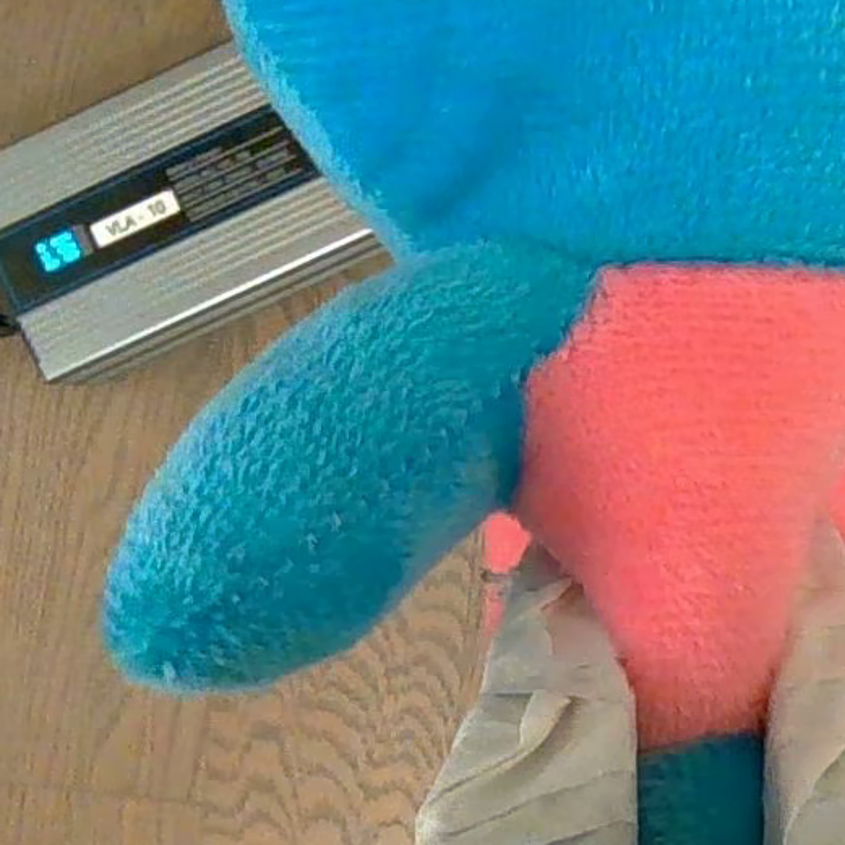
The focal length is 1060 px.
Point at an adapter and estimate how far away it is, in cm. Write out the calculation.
Location: (154, 213)
Edge pixels: (106, 101), (213, 326)
Size in the image = sqrt((213 - 106)**2 + (326 - 101)**2) = 249 px
True size ~ 10.5 cm
Depth = focal length * true size / size in the image = 1060 * 10.5 / 249 = 44.7 cm
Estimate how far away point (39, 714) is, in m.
0.555
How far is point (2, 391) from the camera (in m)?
0.527
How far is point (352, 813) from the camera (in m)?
0.560
